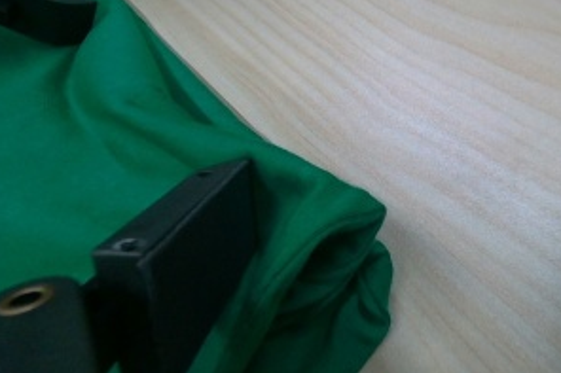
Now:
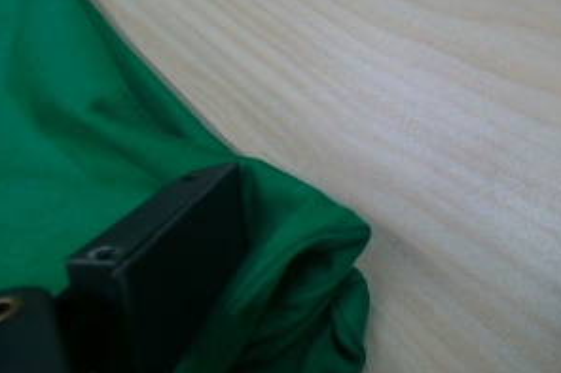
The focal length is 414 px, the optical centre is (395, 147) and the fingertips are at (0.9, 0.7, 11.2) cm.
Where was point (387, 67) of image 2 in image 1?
[420, 65]
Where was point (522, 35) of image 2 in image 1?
[548, 40]
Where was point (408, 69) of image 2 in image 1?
[440, 67]
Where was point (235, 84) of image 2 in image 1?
[280, 75]
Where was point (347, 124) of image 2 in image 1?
[382, 114]
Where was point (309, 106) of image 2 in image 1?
[347, 98]
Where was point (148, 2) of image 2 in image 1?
[203, 0]
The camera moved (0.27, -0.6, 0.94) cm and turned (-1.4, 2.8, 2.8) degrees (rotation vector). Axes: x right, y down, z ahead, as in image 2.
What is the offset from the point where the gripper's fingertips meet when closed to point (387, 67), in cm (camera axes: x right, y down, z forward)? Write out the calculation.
Match in image 1: (420, 65)
Lens distortion: small
Without the rotation = (420, 65) rotated by (1.4, -2.8, -2.8) degrees = (396, 54)
Disparity in y = 54 − 67 = -13 px
Pixels from centre = 54 − 147 = -93 px
Depth = (focal length × move down − pixels from centre × move ahead) ÷ disparity = (414 × (-0.6) − (-93) × 0.94) ÷ (-13) = (-248.4 − (-87.42)) ÷ (-13) = -160.98 ÷ (-13) = 12.4 cm
Right of the camera = (x − centre x) × depth ÷ focal length = (387 − 395) × 12.4 ÷ 414 = -0.2 cm
Down from the camera = (y − centre y) × depth ÷ focal length = (67 − 147) × 12.4 ÷ 414 = -2.4 cm
From the fingertips = (right, down, depth) − fingertips = (-0.2, -2.4, 12.4) − (0.9, 0.7, 11.2) = (-1.1, -3.1, 1.2) cm
Is that point where the fingertips would close? no
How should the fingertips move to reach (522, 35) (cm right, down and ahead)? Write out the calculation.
Match in image 1: (548, 40)
Lens distortion: small, but the shift is too small to rely on once the turn is undone
Depth ≈ 13.2 cm
Right of the camera = (x − centre x) × depth ÷ focal length = (522 − 395) × 13.2 ÷ 414 = 4.0 cm
Down from the camera = (y − centre y) × depth ÷ focal length = (35 − 147) × 13.2 ÷ 414 = -3.6 cm
From the fingertips = (right, down, depth) − fingertips = (4.0, -3.6, 13.2) − (0.9, 0.7, 11.2) = (3.1, -4.3, 2.0) cm
Is that point where the fingertips would close? no
